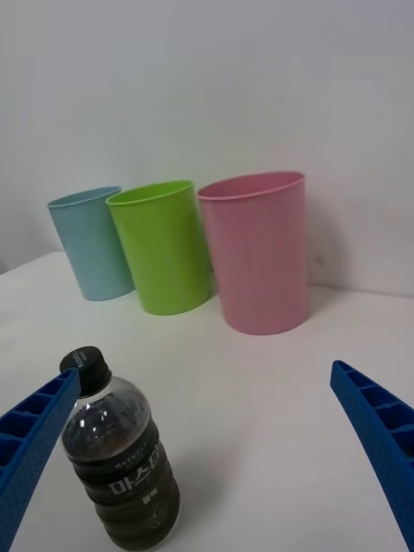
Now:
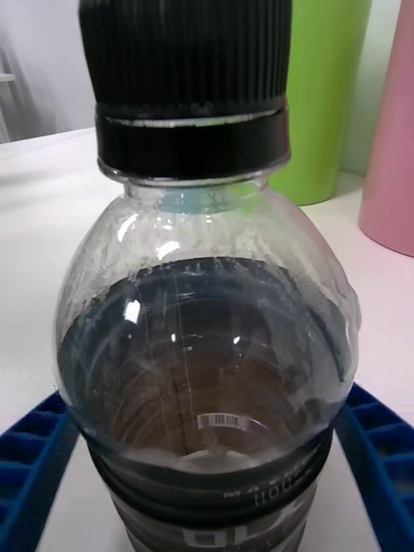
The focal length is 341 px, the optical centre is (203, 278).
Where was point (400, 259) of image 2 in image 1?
[245, 338]
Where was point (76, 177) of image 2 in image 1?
[22, 320]
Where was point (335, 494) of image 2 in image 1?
[199, 481]
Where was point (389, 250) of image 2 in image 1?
[240, 333]
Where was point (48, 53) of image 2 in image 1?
out of view
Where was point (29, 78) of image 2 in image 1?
out of view
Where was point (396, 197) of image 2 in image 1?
[231, 303]
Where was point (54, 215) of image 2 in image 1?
[14, 359]
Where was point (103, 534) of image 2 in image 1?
[90, 537]
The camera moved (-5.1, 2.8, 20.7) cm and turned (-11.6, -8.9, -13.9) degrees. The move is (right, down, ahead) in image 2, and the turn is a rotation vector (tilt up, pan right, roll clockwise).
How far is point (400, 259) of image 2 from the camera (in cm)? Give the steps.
In image 1: (245, 338)
Lens distortion: small
With the camera's turn undone = (245, 338) rotated by (11.6, 8.9, 13.9) degrees = (291, 284)
Disparity in x = 291 − 400 = -109 px
Pixels from centre = 291 − 203 = 88 px
Depth = (focal length × move right − pixels from centre × move ahead) ÷ disparity = (341 × (-5.1) − 88 × 20.7) ÷ (-109) = (-1739.1 − 1821.6) ÷ (-109) = -3560.7 ÷ (-109) = 32.7 cm
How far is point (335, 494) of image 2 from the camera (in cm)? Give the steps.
In image 1: (199, 481)
Lens distortion: too large to triangulate
Depth by eye ≈ 15.8 cm
